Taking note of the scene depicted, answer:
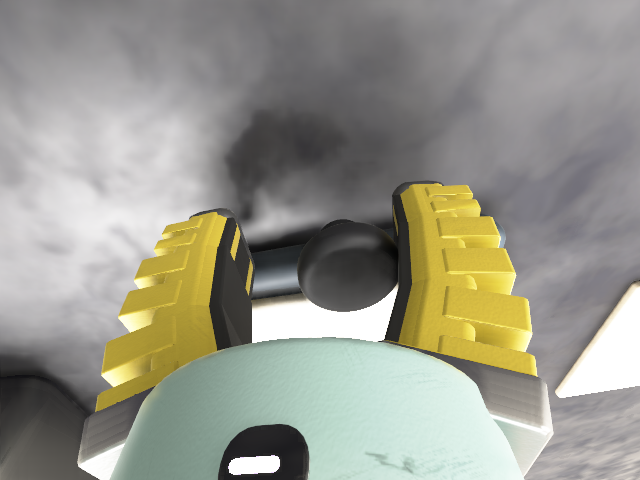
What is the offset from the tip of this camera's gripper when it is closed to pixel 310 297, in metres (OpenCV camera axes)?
(-0.002, 0.018, -0.008)

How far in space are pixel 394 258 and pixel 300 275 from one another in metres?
0.031

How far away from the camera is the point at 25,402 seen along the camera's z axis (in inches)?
7.04

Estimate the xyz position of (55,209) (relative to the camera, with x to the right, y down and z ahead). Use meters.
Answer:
(-0.110, -0.013, 0.133)

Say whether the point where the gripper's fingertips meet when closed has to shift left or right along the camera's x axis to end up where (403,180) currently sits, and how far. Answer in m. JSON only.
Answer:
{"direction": "right", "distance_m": 0.038}

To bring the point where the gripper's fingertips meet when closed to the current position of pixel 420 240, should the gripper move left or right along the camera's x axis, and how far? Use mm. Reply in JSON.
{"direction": "right", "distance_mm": 28}

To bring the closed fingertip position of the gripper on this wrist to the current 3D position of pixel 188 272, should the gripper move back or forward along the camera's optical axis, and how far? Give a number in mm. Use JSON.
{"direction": "back", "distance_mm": 28}

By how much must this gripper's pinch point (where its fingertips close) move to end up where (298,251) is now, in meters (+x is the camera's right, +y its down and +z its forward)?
(-0.009, 0.003, 0.029)

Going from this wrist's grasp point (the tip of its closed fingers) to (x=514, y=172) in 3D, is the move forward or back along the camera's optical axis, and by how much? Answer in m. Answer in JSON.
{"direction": "forward", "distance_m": 0.029}

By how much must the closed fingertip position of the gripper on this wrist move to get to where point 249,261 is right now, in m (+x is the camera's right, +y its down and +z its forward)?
(-0.027, 0.006, 0.008)

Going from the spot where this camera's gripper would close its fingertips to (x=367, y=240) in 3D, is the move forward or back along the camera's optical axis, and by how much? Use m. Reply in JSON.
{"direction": "back", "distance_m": 0.020}

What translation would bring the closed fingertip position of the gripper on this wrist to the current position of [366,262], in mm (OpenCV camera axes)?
(16, 5, -16)

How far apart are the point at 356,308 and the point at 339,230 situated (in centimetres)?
3.2

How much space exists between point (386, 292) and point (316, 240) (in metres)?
0.032

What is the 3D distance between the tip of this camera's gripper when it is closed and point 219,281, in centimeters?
4.1

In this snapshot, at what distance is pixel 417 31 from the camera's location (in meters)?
0.110

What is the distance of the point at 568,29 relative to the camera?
4.51 inches

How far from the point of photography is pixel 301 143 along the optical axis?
0.420 ft

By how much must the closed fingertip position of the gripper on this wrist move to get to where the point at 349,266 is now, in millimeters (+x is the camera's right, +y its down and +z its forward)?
(10, 6, -15)

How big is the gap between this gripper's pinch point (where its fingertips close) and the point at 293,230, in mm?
37
